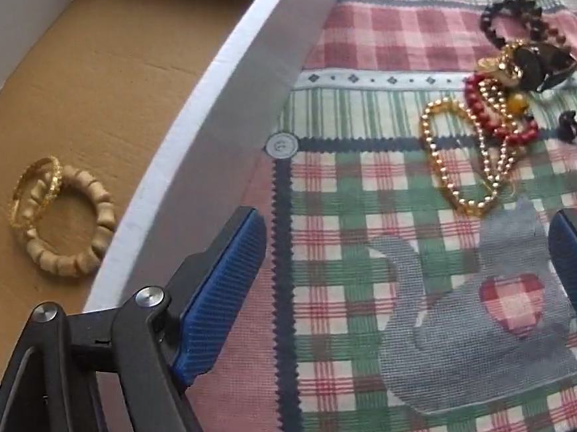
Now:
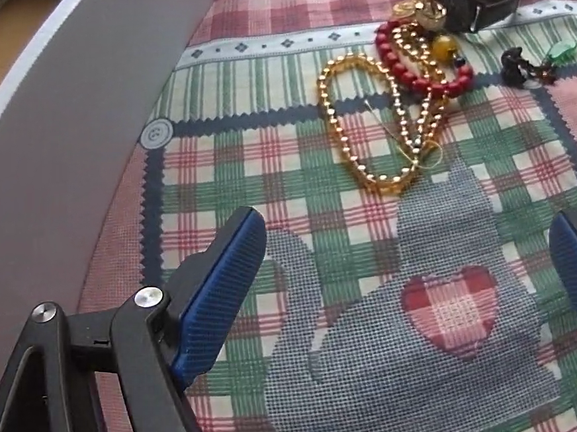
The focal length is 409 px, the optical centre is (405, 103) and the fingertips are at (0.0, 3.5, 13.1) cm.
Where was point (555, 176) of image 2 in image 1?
out of view
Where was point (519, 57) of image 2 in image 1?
[572, 119]
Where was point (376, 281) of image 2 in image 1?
[463, 278]
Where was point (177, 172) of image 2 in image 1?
[304, 181]
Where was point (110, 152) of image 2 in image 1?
[234, 157]
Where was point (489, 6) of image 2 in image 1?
[555, 74]
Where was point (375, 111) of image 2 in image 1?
[464, 149]
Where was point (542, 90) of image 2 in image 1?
out of view
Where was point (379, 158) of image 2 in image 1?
[467, 186]
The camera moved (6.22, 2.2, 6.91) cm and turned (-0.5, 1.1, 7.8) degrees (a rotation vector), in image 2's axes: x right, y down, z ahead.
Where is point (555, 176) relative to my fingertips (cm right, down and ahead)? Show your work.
Match in image 1: out of view, so can't triangulate
Depth ≈ 22.3 cm
Right of the camera ≈ 8.7 cm
Down from the camera ≈ 4.2 cm
Offset = (right, down, depth) - fingertips = (8.7, 4.2, 22.3) - (0.0, 3.5, 13.1) = (8.7, 0.7, 9.2) cm
Between the fingers? no
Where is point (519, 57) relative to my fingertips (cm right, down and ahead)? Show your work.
Match in image 1: (572, 119)
Lens distortion: too large to triangulate
Depth ≈ 26.3 cm
Right of the camera ≈ 7.6 cm
Down from the camera ≈ -3.0 cm
Offset = (right, down, depth) - fingertips = (7.6, -3.0, 26.3) - (0.0, 3.5, 13.1) = (7.6, -6.5, 13.2) cm
Between the fingers? no
